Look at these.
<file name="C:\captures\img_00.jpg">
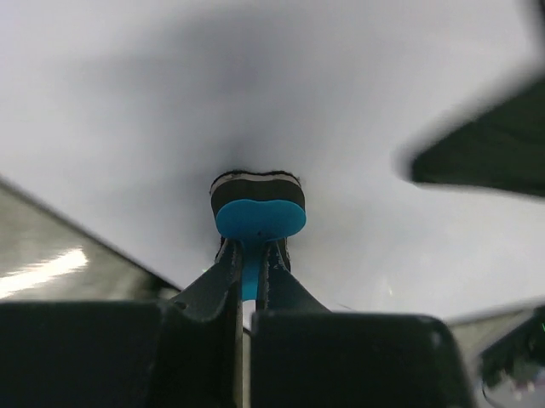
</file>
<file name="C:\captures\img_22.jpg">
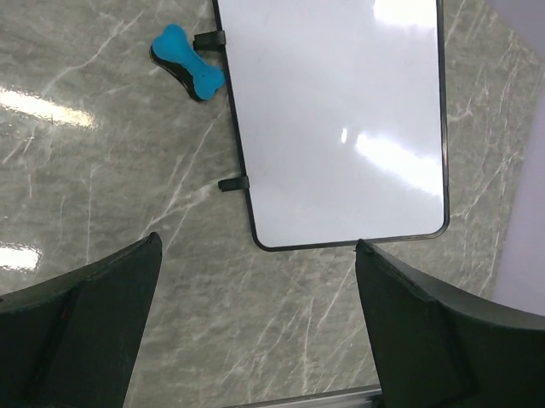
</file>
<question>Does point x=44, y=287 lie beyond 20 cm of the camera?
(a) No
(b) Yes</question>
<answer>(a) No</answer>
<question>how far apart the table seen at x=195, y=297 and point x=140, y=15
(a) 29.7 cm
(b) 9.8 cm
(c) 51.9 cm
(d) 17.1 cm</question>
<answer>(a) 29.7 cm</answer>
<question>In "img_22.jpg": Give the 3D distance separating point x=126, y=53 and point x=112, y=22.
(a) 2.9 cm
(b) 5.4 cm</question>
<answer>(a) 2.9 cm</answer>
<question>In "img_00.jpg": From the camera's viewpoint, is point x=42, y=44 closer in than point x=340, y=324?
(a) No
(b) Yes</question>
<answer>(a) No</answer>
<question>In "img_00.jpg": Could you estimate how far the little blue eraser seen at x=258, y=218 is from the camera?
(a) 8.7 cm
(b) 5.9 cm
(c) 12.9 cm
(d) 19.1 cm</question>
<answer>(c) 12.9 cm</answer>
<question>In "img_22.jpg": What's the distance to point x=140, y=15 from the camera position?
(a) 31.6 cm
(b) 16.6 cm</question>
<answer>(a) 31.6 cm</answer>
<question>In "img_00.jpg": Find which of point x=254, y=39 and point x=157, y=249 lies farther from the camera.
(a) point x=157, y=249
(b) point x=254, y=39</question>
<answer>(a) point x=157, y=249</answer>
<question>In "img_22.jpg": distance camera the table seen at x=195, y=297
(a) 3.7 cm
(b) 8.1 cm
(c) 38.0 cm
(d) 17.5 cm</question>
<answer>(c) 38.0 cm</answer>
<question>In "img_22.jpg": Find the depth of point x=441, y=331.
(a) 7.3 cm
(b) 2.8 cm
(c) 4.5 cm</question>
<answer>(a) 7.3 cm</answer>
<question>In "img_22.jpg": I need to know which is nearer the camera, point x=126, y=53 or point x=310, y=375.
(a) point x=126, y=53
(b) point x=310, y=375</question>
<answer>(a) point x=126, y=53</answer>
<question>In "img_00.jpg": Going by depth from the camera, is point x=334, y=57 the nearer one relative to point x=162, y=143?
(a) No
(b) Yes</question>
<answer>(b) Yes</answer>
